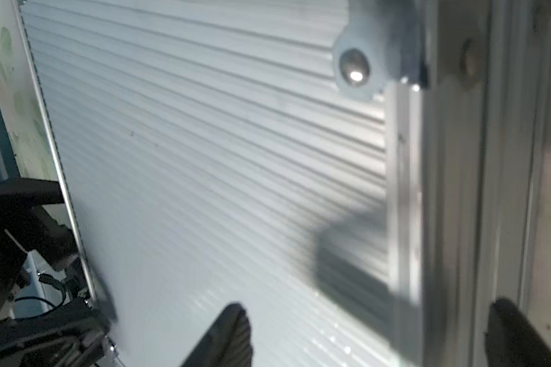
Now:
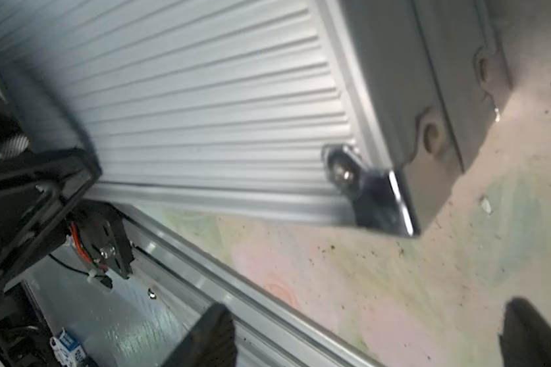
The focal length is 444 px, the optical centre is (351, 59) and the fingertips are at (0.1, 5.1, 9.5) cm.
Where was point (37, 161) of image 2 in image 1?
[63, 321]
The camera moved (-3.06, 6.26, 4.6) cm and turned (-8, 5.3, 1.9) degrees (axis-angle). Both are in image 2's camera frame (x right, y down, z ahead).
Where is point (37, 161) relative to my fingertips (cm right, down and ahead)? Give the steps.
Same point in image 1: (63, 321)
Lens distortion: small, but non-square pixels can throw off triangulation
Estimated depth ≈ 15.9 cm
Right of the camera ≈ -11.3 cm
Down from the camera ≈ 3.4 cm
Offset = (right, down, depth) - fingertips = (-11.3, 3.4, 15.9) - (0.1, 5.1, 9.5) = (-11.4, -1.7, 6.4) cm
Would closing now pinch that exact spot? no
